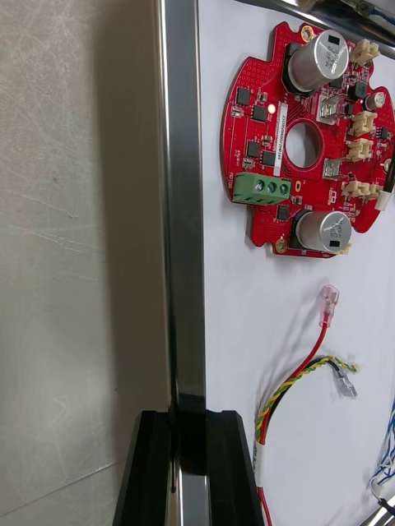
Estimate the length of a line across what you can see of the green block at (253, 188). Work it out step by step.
True size ~ 2.4 cm
Edge pixels: (234, 186), (289, 194)
Size in pixels = sqrt((289 - 234)**2 + (194 - 186)**2) = 56 px
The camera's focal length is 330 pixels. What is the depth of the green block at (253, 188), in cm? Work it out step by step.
Depth = focal length * true size / size in pixels = 330 * 2.4 / 56 = 14.1 cm
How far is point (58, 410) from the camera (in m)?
0.113
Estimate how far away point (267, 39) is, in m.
0.138
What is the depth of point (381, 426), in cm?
23.1
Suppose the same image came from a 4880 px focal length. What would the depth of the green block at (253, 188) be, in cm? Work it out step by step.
Depth = focal length * true size / size in pixels = 4880 * 2.4 / 56 = 209.1 cm
